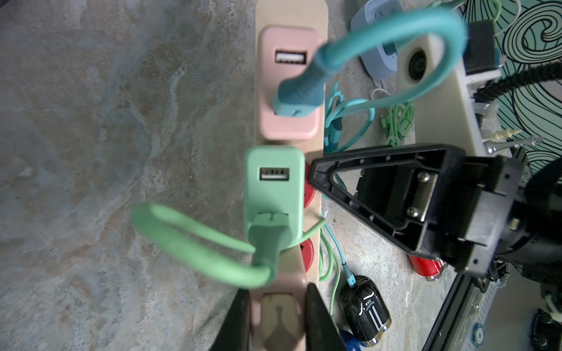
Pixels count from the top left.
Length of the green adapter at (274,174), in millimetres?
51

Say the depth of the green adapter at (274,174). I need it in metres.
0.089

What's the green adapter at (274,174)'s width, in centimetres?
2.7

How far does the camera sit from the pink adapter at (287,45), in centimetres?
9.0

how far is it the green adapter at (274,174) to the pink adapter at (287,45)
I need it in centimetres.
5.6

